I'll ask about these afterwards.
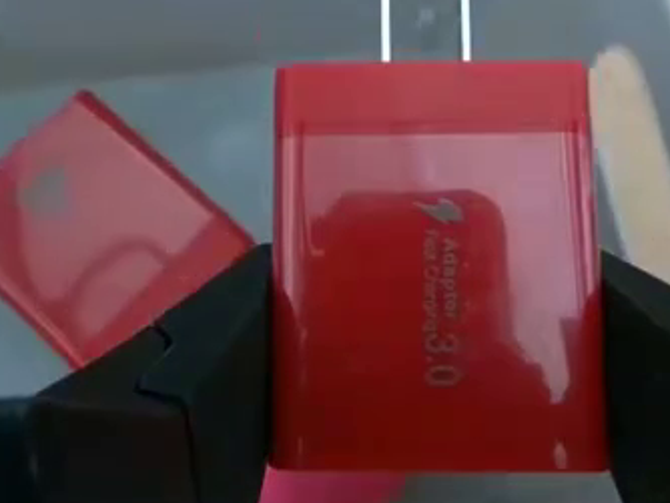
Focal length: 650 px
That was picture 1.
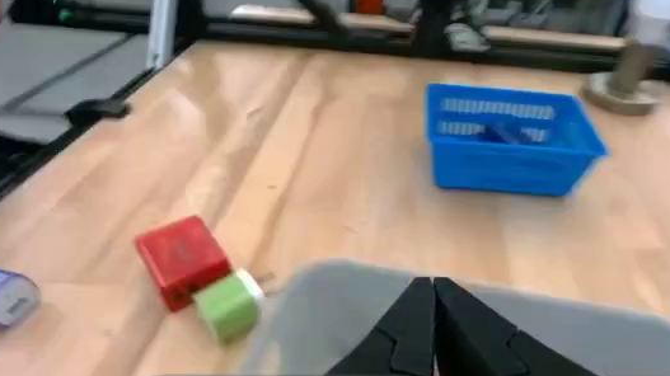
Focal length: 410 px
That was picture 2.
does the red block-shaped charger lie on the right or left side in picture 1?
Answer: right
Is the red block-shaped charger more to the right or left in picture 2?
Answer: left
